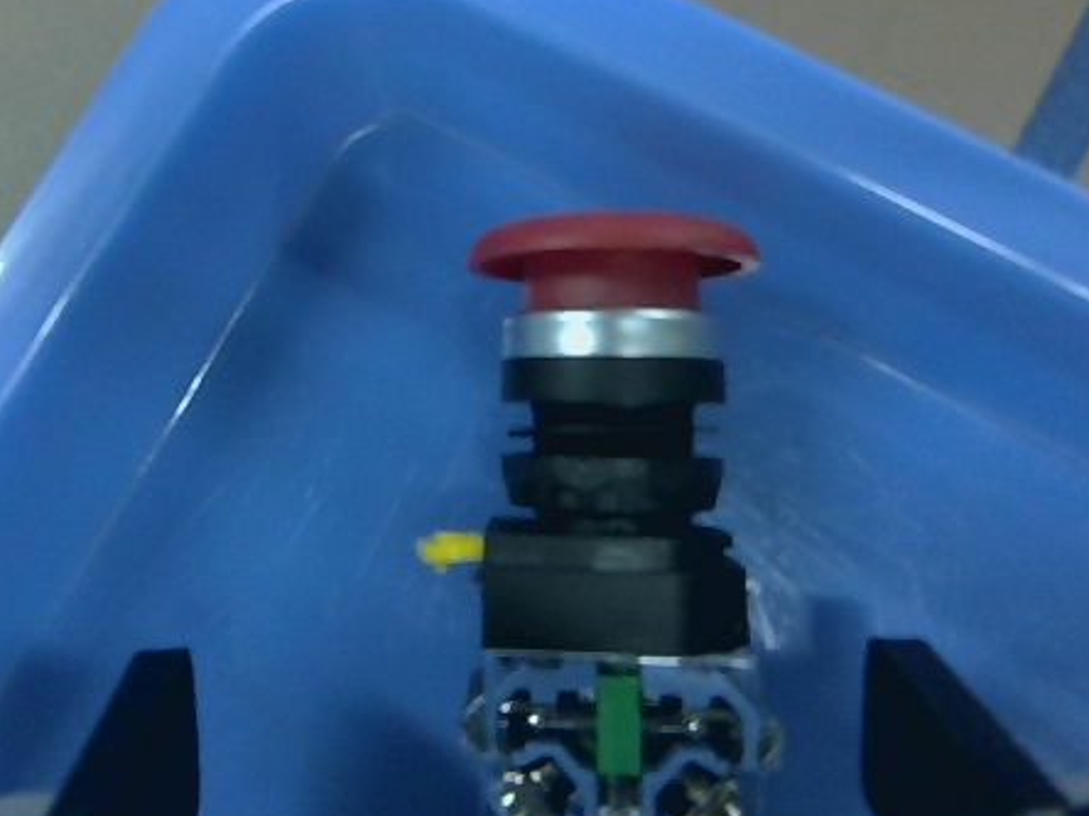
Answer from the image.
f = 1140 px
the red cap actual length (inches)	1.4
the red cap range from camera (inches)	5.6
the red cap width estimate (inches)	0.5
